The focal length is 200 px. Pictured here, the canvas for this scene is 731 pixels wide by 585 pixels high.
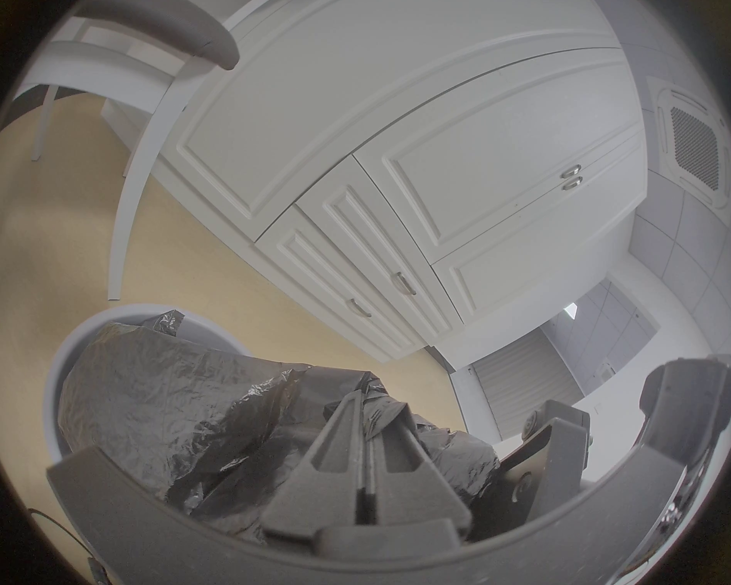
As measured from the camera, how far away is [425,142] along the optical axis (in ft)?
1.292

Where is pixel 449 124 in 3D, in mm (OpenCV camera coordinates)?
(199, -396, 364)

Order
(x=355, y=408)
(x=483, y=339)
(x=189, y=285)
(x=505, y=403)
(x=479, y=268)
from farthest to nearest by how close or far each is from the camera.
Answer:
(x=505, y=403)
(x=483, y=339)
(x=479, y=268)
(x=189, y=285)
(x=355, y=408)

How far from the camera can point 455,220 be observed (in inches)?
20.69

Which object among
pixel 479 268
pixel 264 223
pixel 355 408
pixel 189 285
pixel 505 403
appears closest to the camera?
pixel 355 408

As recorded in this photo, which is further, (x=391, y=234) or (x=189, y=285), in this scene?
(x=391, y=234)

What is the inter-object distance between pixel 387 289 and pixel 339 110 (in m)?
0.512

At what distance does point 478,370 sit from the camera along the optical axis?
221.09 inches

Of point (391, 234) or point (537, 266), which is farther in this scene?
point (537, 266)

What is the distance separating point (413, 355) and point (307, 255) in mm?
1203

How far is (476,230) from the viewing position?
0.548m

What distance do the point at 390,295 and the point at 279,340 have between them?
378 mm

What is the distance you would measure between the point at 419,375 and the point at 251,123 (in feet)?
5.201

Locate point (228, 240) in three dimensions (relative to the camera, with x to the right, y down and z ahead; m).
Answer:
(-0.412, -0.156, 0.521)

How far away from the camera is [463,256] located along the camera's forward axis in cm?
60.4

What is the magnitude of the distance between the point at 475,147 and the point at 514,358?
707.1cm

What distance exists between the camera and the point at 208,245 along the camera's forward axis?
1.551 feet

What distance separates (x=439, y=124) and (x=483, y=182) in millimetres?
196

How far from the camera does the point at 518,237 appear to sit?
56.4 cm

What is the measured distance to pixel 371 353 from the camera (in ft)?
3.006

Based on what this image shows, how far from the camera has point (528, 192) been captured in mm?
465

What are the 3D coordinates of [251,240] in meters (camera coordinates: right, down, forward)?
(-0.328, -0.152, 0.520)

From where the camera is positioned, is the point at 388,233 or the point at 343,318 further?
the point at 343,318
